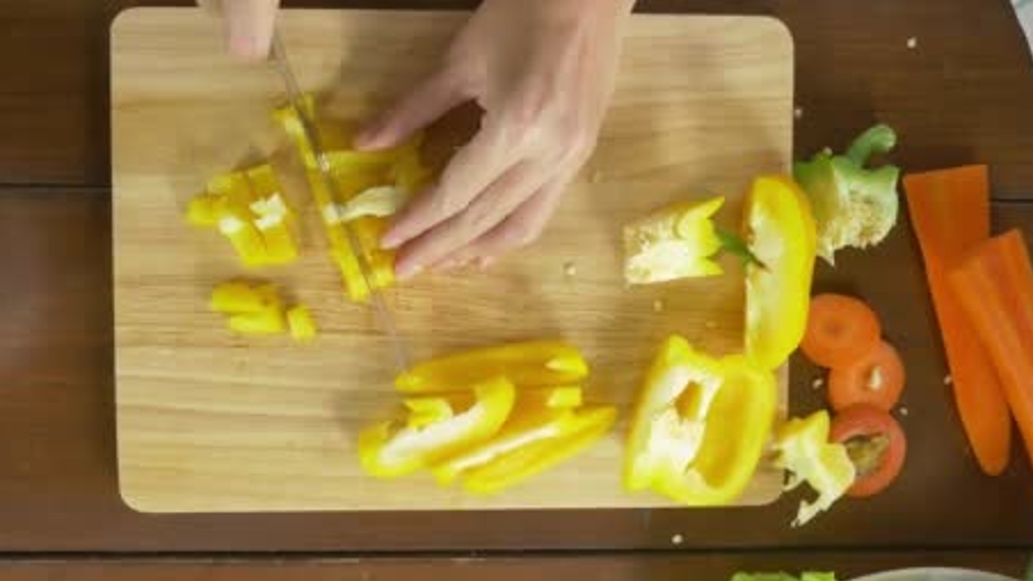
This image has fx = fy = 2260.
**What length does the carrot stick located at (x=942, y=248) have?
Options: 167 mm | 76 mm**
167 mm

**Depth of the knife from the viewer?
Options: 1170 mm | 586 mm**
1170 mm

